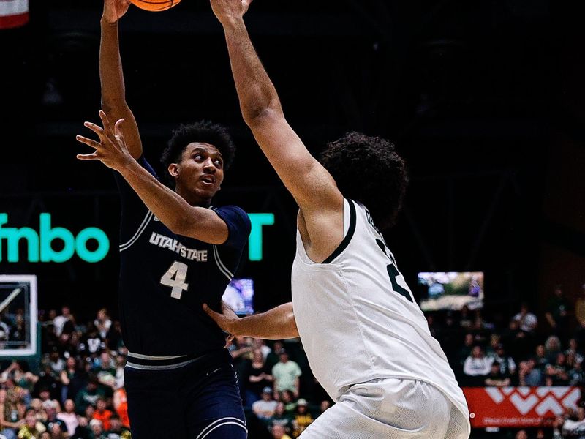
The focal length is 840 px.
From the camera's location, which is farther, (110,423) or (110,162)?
(110,423)

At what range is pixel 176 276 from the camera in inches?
153

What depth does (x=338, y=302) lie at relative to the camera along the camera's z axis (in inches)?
106

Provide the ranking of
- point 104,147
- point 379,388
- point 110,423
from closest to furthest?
point 379,388
point 104,147
point 110,423

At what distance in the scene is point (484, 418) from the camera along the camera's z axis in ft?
39.6

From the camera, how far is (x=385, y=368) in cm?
264

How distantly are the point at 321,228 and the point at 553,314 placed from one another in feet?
43.7

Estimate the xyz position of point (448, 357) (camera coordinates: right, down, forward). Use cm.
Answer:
(239, 211, 1280)

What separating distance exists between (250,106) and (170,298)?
1368 millimetres

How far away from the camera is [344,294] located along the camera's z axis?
2.68 meters

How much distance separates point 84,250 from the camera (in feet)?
45.6

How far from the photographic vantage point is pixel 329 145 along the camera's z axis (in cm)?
308

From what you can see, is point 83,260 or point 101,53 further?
point 83,260

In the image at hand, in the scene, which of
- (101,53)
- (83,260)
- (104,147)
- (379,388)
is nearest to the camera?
(379,388)

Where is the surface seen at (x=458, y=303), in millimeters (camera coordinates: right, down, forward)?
(3158, 1596, 15938)

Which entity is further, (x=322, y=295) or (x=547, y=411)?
(x=547, y=411)

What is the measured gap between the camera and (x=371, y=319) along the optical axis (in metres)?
2.69

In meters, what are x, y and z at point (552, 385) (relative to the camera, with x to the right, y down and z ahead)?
(3.90, 2.48, 12.53)

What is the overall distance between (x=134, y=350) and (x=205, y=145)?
41.8 inches

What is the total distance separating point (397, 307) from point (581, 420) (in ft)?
34.3

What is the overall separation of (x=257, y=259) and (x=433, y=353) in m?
11.1

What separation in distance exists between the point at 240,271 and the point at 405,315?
42.3 ft

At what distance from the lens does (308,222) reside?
268cm
